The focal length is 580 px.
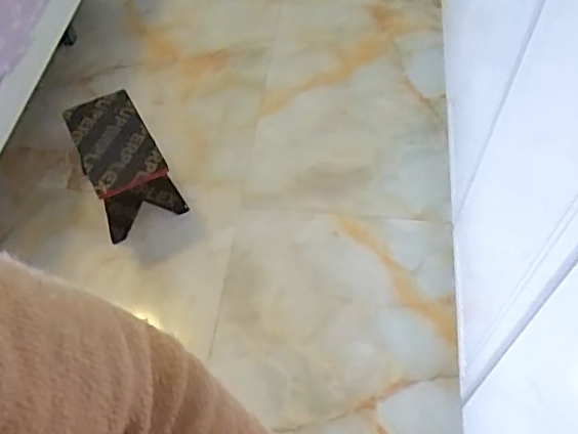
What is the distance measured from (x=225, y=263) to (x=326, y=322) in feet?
0.857

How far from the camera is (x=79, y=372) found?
241 mm

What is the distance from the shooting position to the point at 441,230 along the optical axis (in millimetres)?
1337

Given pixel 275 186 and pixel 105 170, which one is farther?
pixel 275 186

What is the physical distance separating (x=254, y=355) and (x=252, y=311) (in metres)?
0.098

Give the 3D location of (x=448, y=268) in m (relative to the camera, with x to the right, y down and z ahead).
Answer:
(0.348, 0.113, 1.275)

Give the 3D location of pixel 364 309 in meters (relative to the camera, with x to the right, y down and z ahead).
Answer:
(0.162, 0.199, 1.254)

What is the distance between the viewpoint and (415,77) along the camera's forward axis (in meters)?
1.626

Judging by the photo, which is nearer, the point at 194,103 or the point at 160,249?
the point at 160,249

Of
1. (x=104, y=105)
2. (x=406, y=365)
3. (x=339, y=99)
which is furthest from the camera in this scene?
(x=339, y=99)

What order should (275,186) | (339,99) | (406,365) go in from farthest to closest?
(339,99) → (275,186) → (406,365)

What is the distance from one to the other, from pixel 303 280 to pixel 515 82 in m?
0.601

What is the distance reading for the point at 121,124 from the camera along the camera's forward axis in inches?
50.87

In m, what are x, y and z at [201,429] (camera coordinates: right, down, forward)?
(-0.049, 0.119, 0.327)

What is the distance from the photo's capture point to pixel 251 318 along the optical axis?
1242 millimetres

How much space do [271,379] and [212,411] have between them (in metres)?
0.858

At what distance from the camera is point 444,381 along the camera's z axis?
1.153 meters

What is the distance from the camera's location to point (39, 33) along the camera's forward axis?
1343 millimetres

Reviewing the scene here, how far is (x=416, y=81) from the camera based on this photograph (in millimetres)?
1621

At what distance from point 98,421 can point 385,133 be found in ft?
4.409

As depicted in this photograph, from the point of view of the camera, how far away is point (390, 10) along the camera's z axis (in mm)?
1790

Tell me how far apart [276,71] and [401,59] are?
369mm

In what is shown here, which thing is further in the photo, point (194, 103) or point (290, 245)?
point (194, 103)
